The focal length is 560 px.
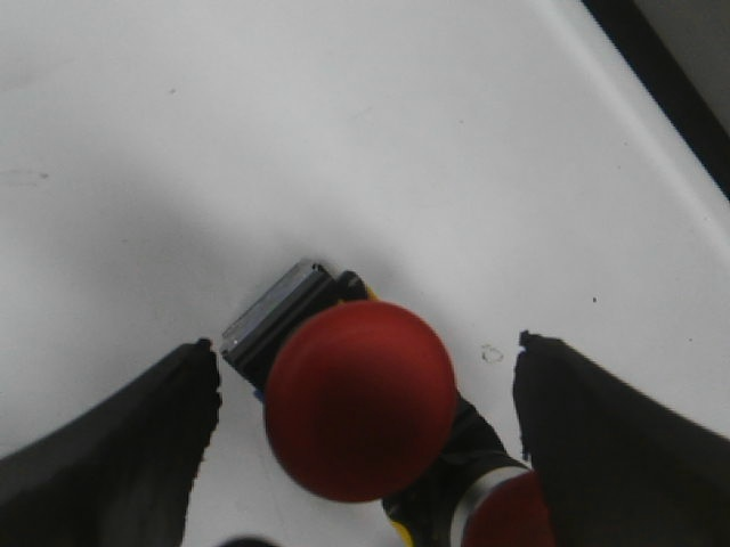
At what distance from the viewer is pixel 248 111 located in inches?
6.74

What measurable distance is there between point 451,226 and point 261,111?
0.244 ft

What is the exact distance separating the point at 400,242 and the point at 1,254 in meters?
0.116

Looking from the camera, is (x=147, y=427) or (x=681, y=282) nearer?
(x=147, y=427)

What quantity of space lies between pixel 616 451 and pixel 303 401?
53 mm

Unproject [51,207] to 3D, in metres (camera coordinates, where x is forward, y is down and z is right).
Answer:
(0.156, -0.011, -0.087)

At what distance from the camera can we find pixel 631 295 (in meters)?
0.222

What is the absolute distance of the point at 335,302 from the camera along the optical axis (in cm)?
15.4

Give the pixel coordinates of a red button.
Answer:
(359,399)

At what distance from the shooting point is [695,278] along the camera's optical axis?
0.763 ft

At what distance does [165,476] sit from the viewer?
0.098 metres

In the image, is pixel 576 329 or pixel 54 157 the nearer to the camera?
pixel 54 157

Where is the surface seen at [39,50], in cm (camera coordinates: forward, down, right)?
(15.3, -5.4, -8.8)

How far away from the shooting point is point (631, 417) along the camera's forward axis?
8.3 cm

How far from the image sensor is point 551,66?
0.675 ft

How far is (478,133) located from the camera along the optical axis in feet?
0.647

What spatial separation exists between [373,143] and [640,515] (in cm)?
13.3

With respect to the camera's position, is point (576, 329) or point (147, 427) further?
point (576, 329)
